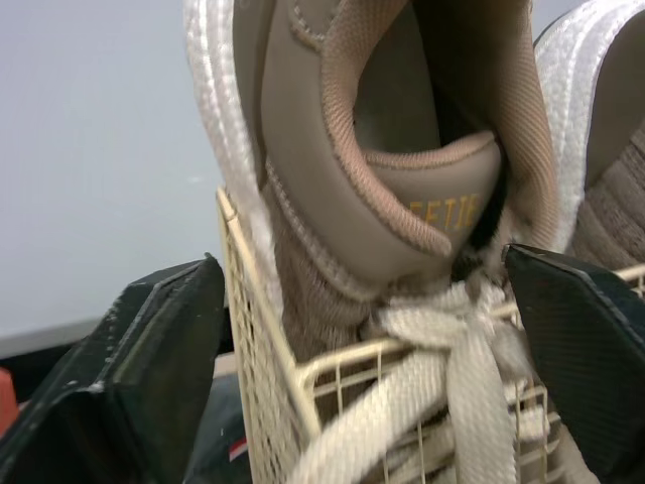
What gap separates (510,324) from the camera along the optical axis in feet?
0.352

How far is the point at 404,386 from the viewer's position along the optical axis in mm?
99

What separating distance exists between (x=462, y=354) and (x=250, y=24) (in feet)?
0.327

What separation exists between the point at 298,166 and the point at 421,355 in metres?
0.059

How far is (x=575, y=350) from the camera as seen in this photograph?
72 mm

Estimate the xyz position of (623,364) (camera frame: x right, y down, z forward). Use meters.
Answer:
(0.046, 0.020, 0.061)

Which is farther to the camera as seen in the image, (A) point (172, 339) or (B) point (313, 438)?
(B) point (313, 438)

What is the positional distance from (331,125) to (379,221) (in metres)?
0.024

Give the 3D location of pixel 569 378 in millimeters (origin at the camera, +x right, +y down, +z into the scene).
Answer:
(47, 27, 75)

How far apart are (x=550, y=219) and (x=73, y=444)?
0.115 meters

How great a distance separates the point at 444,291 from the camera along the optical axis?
0.371 feet

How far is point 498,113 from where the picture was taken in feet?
0.343

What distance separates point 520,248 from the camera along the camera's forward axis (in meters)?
0.094

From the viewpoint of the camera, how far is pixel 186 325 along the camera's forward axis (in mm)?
71

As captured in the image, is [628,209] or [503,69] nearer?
[503,69]

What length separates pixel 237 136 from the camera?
0.115 meters

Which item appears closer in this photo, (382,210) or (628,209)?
(382,210)

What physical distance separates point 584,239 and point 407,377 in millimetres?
121

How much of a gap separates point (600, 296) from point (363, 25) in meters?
0.069

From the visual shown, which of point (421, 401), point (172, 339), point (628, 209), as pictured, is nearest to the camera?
point (172, 339)

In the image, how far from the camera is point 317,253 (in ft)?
0.338

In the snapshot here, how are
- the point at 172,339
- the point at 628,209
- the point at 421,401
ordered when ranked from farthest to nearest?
the point at 628,209, the point at 421,401, the point at 172,339

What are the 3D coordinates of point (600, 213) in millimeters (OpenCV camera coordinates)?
(113, -10, 162)
